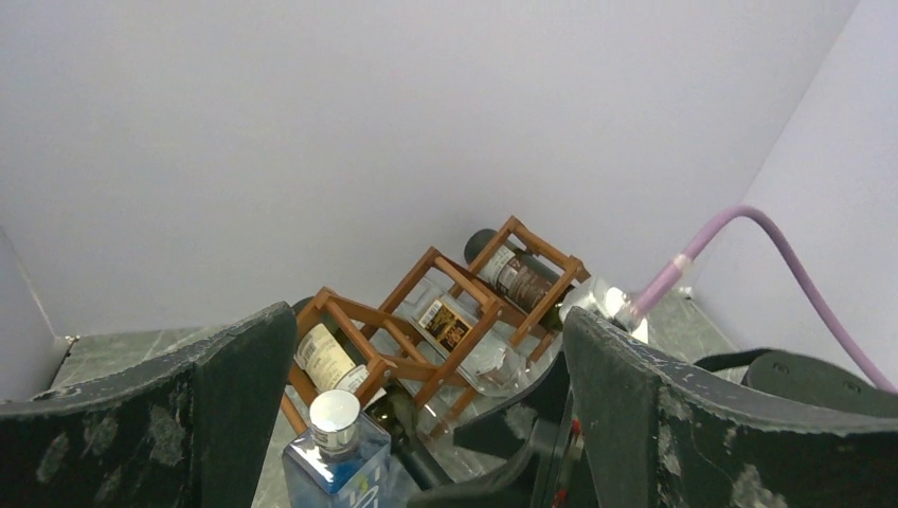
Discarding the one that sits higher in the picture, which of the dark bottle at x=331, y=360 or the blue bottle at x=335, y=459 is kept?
the blue bottle
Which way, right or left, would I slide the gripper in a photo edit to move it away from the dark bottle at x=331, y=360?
right
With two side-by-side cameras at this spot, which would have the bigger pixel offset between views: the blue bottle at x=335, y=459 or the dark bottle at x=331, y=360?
the blue bottle
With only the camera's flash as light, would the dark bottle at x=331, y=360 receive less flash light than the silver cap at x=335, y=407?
yes
